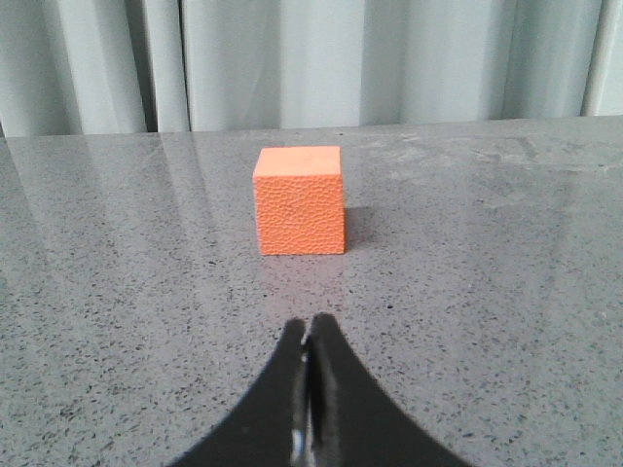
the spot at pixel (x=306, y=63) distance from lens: 24.6 inches
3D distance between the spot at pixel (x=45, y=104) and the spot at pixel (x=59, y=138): 2.4 inches
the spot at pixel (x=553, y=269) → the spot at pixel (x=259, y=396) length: 10.9 inches
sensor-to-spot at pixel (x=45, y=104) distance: 26.1 inches
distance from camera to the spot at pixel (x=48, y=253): 13.8 inches
